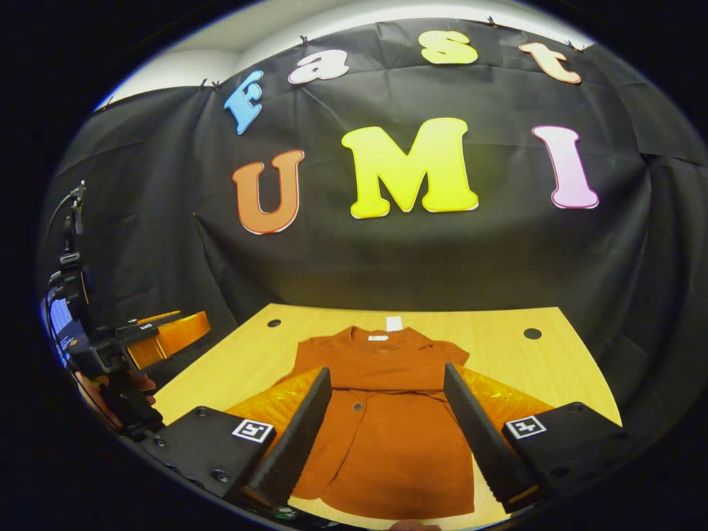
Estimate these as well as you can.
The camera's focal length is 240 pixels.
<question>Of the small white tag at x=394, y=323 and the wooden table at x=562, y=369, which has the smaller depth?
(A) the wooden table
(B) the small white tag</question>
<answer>A</answer>
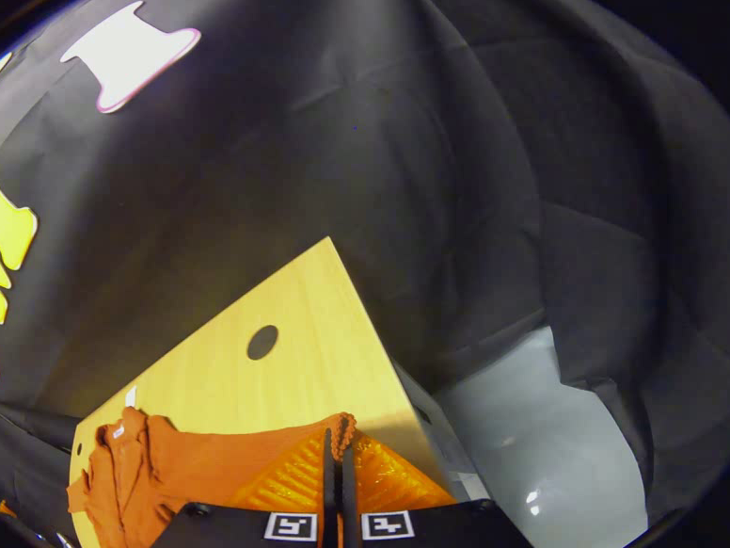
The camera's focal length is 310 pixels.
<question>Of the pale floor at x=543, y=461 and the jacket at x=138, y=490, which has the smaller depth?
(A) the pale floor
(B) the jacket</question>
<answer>B</answer>
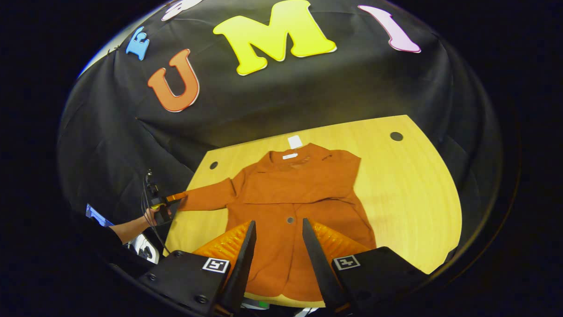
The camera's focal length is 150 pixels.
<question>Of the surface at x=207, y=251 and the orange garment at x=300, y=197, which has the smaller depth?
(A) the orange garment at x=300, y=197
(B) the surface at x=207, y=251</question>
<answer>B</answer>
